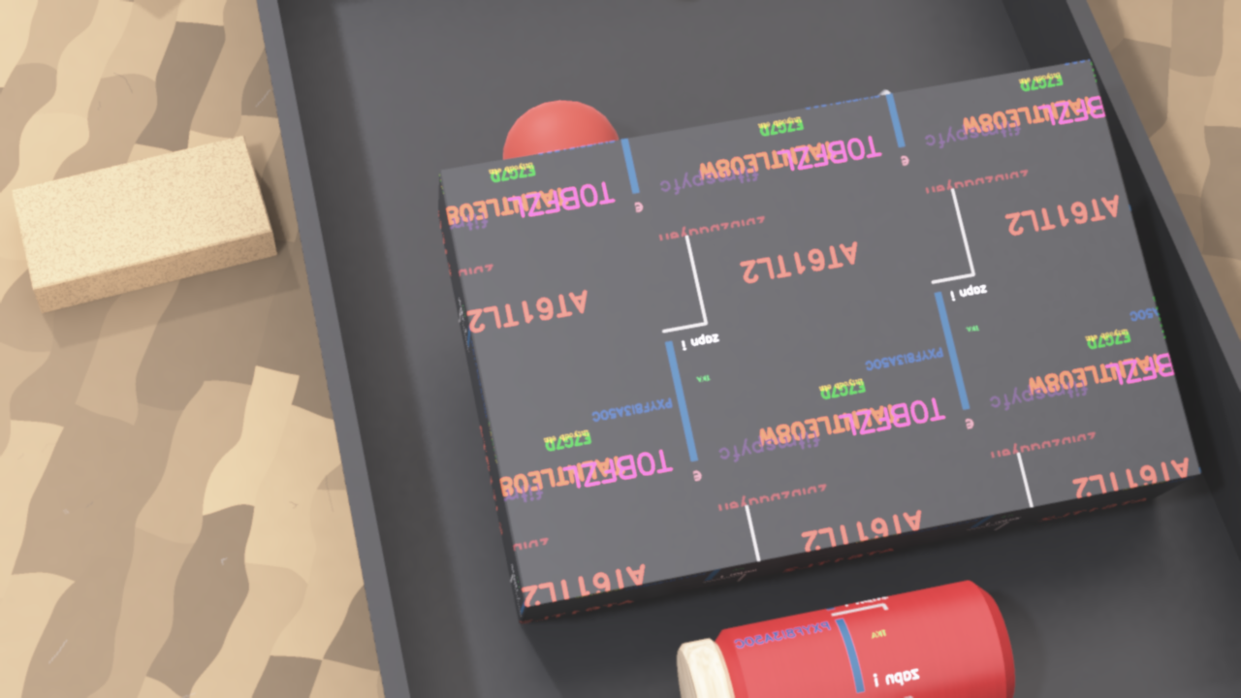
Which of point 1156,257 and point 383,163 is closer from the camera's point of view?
point 1156,257

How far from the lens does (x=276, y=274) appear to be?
3.640 ft

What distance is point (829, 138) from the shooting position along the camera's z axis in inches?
39.45

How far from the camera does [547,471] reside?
0.956m

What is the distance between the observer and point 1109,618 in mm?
1008

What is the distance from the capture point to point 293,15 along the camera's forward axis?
1.198 m

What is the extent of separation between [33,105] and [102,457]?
0.220 m

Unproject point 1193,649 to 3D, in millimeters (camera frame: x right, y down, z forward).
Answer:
(254, 133, 1000)

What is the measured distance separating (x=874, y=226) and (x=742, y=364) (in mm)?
87

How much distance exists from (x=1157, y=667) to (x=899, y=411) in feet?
0.537

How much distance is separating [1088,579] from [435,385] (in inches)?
12.43

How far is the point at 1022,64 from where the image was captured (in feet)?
3.891

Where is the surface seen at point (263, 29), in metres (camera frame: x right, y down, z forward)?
(-0.174, -0.155, 1.098)

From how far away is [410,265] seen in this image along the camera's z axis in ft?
3.641

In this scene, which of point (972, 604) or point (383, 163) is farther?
point (383, 163)

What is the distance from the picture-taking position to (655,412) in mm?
966

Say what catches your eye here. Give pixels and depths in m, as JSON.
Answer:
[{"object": "box", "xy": [809, 337], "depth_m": 0.980}]
